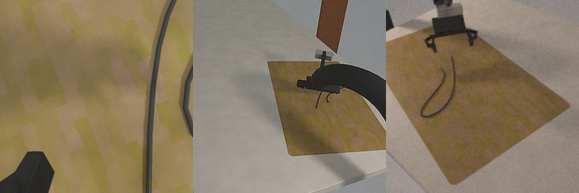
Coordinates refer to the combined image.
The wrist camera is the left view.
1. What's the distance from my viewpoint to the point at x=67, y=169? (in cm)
19.4 cm, roughly.
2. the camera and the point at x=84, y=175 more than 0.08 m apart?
Yes
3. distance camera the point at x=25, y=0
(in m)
Its depth is about 0.221 m.
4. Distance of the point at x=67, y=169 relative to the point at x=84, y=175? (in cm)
About 1.7 cm apart.
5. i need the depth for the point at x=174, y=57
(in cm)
The point at x=174, y=57 sits about 18.4 cm away.
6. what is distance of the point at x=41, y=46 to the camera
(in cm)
21.3 cm from the camera.
